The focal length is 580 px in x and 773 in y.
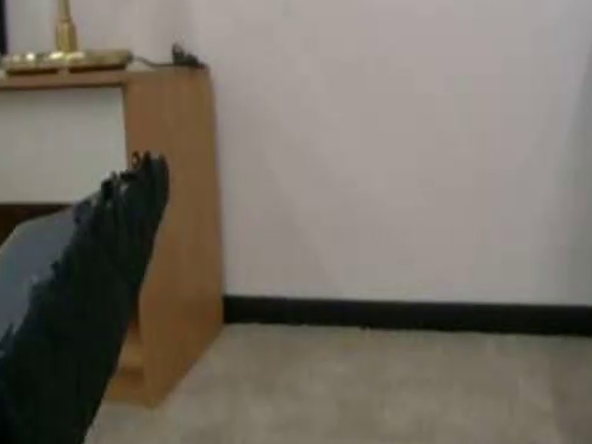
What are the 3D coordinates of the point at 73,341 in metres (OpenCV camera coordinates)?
(-0.031, 0.012, 0.085)

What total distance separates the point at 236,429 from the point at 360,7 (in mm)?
652

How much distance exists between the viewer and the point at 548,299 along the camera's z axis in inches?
45.04

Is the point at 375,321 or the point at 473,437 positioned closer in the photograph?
the point at 473,437

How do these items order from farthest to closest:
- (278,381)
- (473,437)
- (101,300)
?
(278,381) → (473,437) → (101,300)

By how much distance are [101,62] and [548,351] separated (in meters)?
0.937

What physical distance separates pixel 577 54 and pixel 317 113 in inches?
20.75

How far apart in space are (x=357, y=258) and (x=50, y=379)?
3.861 feet

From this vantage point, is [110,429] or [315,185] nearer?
[110,429]

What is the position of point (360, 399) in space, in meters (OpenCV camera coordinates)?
(0.115, 0.233, 1.019)

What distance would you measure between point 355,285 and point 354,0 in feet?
1.481

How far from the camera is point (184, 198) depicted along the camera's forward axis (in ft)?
3.783

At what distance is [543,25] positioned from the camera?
1.063 metres

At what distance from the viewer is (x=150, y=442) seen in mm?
965

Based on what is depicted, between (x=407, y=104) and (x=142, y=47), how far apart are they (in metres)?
0.597

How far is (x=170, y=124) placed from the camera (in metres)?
1.097

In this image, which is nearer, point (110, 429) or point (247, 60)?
point (110, 429)

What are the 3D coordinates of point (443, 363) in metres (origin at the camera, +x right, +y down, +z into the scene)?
(0.284, 0.204, 1.096)

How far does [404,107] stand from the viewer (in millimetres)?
1168

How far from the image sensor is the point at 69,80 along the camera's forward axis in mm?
979

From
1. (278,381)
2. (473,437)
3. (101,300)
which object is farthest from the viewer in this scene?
(278,381)

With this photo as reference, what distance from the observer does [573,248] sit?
1.113 m

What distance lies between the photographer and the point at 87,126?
993 mm
